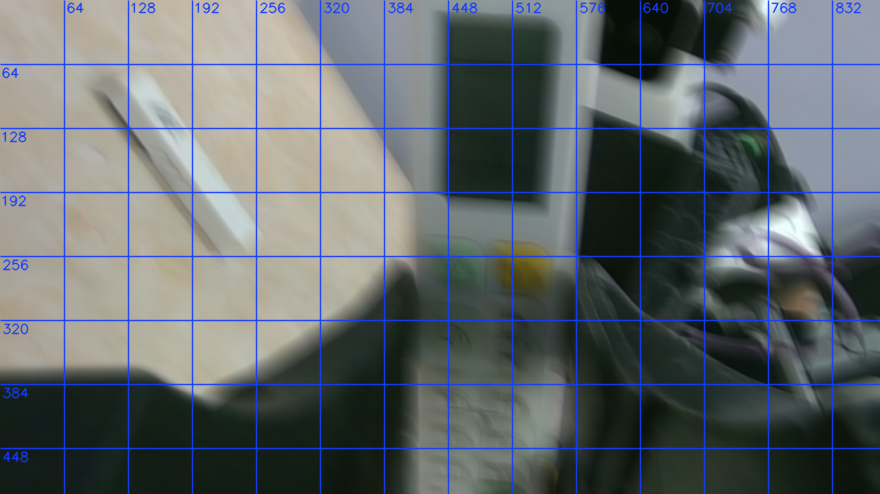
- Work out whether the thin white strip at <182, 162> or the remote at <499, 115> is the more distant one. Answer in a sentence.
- As for the thin white strip at <182, 162> and the remote at <499, 115>, the farther away is the thin white strip.
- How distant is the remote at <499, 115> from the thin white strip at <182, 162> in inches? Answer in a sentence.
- From the thin white strip at <182, 162> to the remote at <499, 115> it is 16.6 in.
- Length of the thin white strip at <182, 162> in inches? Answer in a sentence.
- End to end, the thin white strip at <182, 162> spans about 6.0 in.
